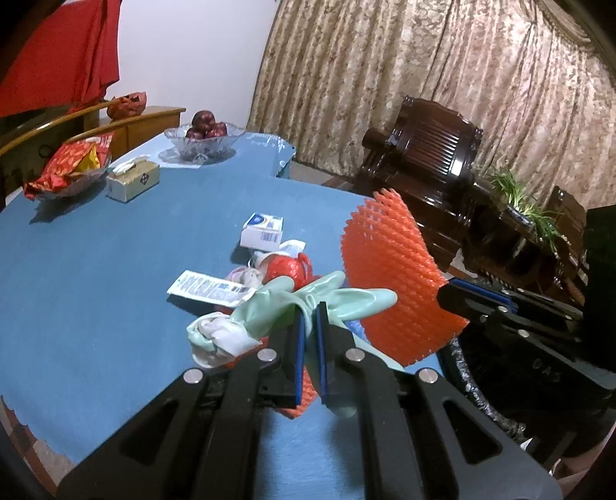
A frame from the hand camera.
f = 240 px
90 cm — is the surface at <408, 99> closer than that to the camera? No.
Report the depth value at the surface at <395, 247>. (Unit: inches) Depth: 7.1 in.
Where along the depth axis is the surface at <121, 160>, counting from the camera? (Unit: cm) Maybe 56.5 cm.
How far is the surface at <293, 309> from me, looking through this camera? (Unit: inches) Roughly 4.7 in from the viewpoint.
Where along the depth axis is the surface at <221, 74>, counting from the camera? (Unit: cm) Depth: 160.9 cm.
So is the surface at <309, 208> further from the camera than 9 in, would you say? Yes.
